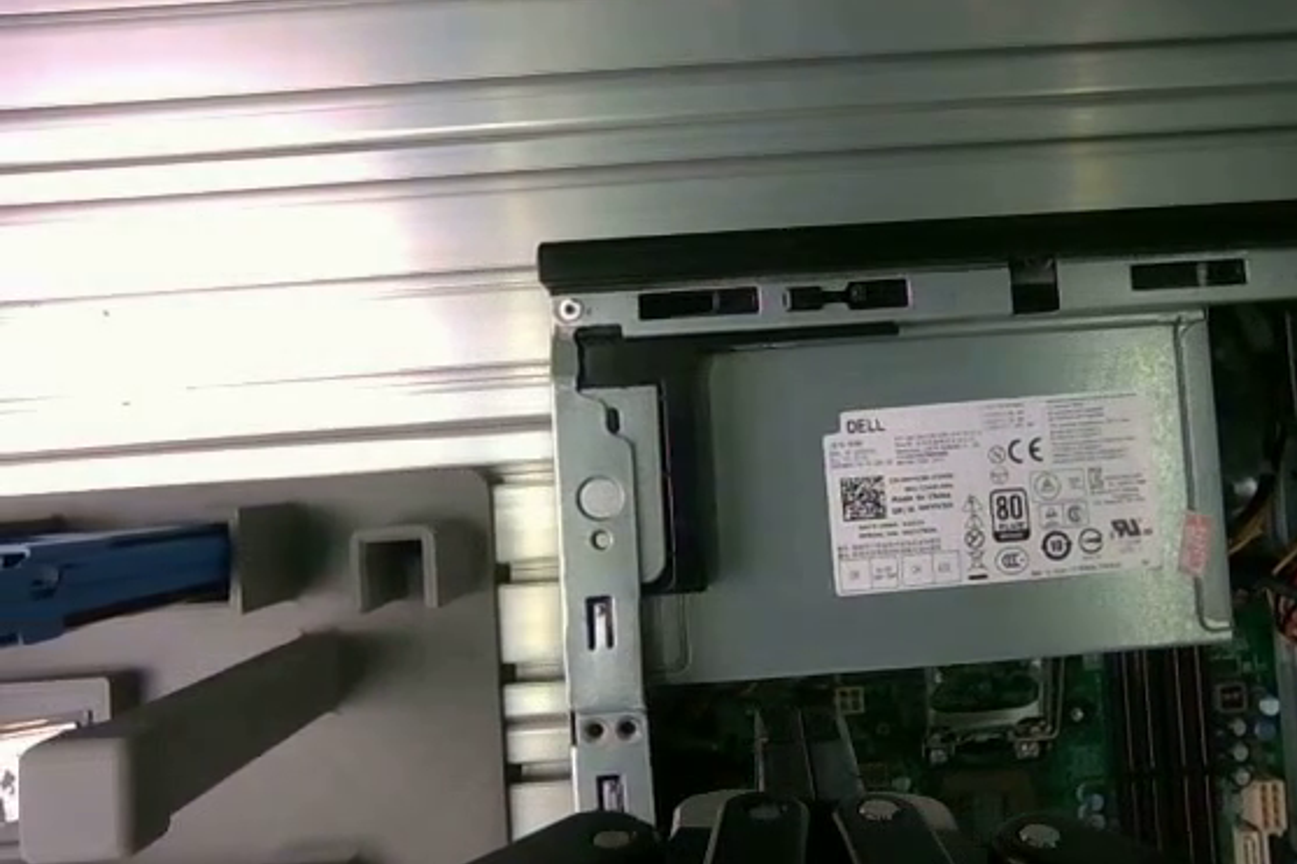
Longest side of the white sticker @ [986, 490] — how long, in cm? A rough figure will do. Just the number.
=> 8
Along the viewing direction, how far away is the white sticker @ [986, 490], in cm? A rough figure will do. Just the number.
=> 22
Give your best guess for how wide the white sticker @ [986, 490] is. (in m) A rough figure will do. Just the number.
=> 0.04
